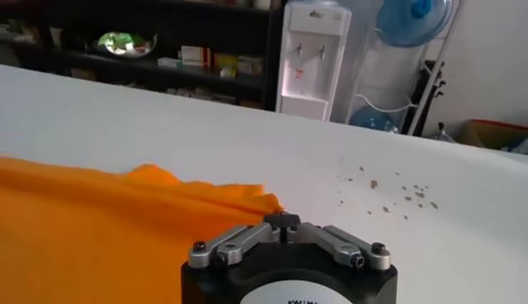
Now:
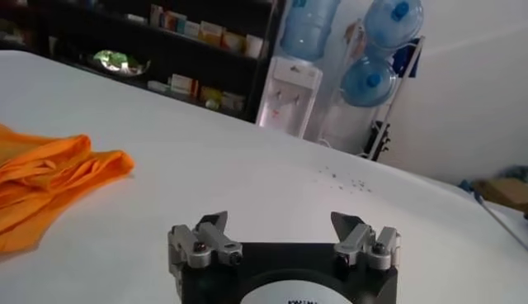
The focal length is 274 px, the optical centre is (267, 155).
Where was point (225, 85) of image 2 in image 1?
[240, 48]
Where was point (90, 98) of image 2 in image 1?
[32, 115]
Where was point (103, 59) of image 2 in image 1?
[107, 44]
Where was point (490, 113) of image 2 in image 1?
out of view
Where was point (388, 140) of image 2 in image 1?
[442, 82]
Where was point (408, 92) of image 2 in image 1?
[468, 16]
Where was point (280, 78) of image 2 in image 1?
[298, 30]
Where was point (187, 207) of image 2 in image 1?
out of view
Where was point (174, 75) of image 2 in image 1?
[183, 47]
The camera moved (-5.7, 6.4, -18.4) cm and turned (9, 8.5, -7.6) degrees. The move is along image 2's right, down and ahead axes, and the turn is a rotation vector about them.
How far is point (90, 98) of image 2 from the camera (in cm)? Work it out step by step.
Match in image 1: (32, 115)
Lens distortion: small
With the camera's turn undone = (32, 115) rotated by (-9, -8.5, 7.6) degrees = (-37, 118)
Parallax in x = -37 − 90 = -127 px
Pixels from centre = -37 − 267 = -304 px
Depth = (focal length × move right − pixels from centre × move ahead) ÷ parallax = (274 × (-5.7) − (-304) × (-18.4)) ÷ (-127) = (-1561.8 − 5593.6) ÷ (-127) = -7155.4 ÷ (-127) = 56.3 cm
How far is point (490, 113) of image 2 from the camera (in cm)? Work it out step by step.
Match in image 1: out of view, so can't triangulate
Depth by eye ≈ 171.7 cm
